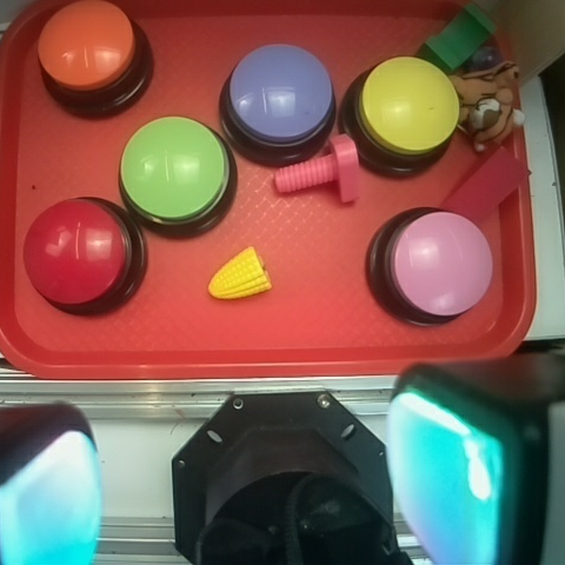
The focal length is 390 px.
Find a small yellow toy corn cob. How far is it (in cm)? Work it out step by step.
Location: (240, 277)
Edge pixels: (210, 292), (264, 266)
Size in pixels = √((264 − 210)² + (292 − 266)²) = 60 px
Physical size ≈ 4.2 cm
Depth = focal length × physical size / size in pixels = 390 × 4.2 / 60 = 27.3 cm
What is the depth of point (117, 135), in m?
0.291
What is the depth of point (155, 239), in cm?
28.8
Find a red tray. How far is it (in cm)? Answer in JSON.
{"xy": [243, 341], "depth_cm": 28.8}
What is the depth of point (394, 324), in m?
0.293
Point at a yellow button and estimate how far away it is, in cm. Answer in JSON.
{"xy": [407, 106], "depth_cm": 26.3}
